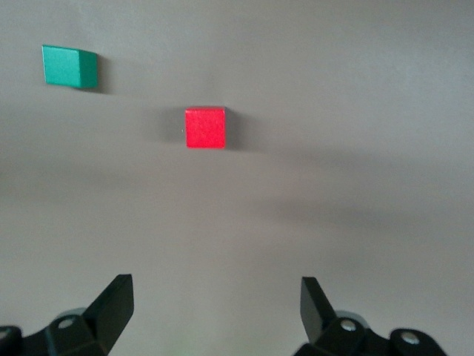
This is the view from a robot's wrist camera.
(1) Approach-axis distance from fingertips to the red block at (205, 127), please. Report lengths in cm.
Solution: 22.0 centimetres
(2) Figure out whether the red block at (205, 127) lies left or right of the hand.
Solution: Left
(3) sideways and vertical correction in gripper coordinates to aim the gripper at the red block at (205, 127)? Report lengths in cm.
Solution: Left by 3.0 centimetres; up by 10.1 centimetres
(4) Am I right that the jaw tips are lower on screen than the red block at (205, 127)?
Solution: Yes
